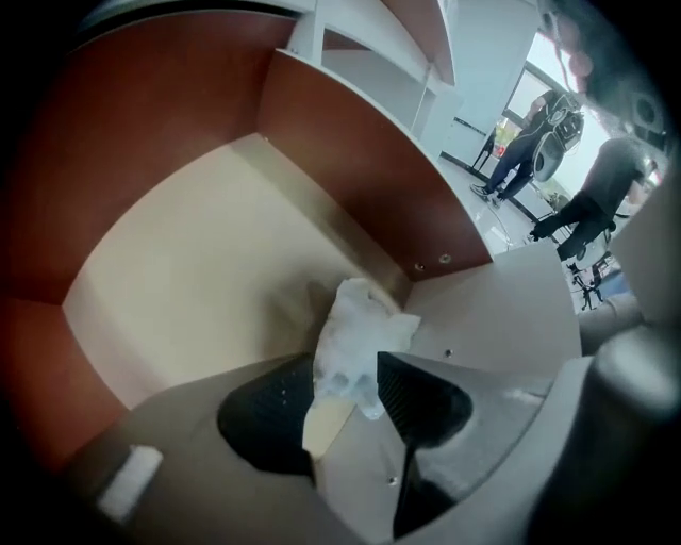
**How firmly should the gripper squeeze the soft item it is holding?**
Gently, without tearing it.

**Is the surface at x=238, y=226 further back in the scene than the surface at x=470, y=172?**
nope

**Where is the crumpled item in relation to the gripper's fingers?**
The crumpled item is between the gripper's two fingers.

**What's the camera's distance to the surface at x=223, y=220, in centimetres?**
11.2 cm

**So how far away from us is the drawer floor located at x=201, y=265 in this picture, in centimetres?**
10.1 cm

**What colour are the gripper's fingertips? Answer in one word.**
Black

**What's the camera depth reading for the surface at x=235, y=301, in centimetres?**
10.9 cm

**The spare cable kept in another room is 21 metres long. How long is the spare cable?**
21 metres

